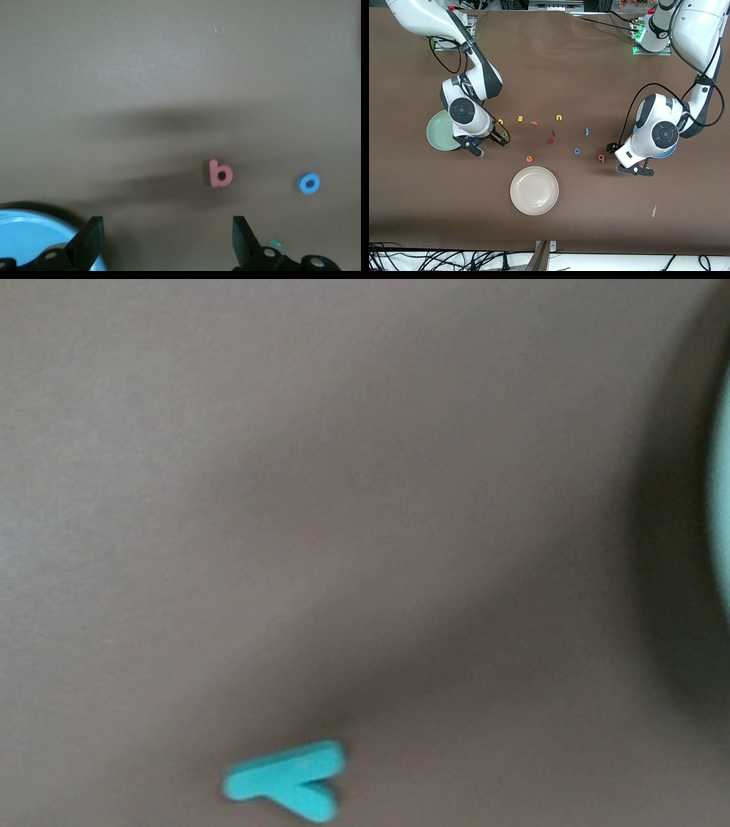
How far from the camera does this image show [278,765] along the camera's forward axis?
0.752 feet

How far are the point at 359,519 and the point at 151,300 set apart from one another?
0.08 m

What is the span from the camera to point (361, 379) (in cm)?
22.4

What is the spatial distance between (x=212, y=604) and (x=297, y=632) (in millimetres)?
26

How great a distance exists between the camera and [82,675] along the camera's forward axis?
226mm

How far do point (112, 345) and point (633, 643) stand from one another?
173 millimetres

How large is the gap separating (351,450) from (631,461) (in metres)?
0.08

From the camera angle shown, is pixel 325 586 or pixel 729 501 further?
pixel 325 586

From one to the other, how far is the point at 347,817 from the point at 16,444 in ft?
0.48

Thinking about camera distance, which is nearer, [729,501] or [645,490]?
[729,501]

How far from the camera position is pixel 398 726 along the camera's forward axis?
0.24 meters

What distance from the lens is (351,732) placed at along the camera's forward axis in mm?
235

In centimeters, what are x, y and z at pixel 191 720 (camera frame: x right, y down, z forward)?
(-5.2, 5.0, 23.0)

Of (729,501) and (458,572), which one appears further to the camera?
(458,572)

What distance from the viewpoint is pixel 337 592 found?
230 millimetres

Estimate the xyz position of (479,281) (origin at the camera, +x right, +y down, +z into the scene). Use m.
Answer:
(0.031, -0.073, 0.224)

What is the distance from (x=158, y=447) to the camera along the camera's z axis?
221mm

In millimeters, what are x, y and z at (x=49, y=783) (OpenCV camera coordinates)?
(-95, 69, 228)

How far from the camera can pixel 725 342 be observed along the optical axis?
23.1 cm

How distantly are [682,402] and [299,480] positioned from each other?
112mm

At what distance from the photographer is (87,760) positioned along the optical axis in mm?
229
